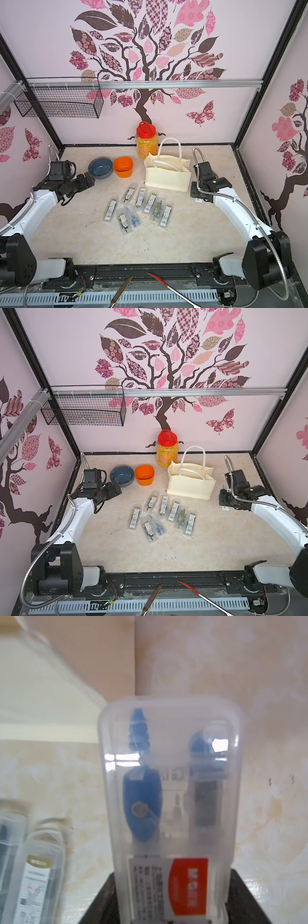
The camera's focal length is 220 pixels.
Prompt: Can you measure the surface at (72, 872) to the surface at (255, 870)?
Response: 0.186 meters

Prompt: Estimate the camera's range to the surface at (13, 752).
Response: 0.251 meters

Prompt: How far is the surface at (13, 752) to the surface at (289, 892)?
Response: 0.312 meters

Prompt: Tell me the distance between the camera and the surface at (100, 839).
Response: 0.239 meters

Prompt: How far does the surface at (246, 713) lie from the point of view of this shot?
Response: 0.217 meters

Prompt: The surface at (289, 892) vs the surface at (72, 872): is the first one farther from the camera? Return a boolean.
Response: false

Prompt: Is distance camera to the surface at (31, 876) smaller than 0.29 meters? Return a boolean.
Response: true

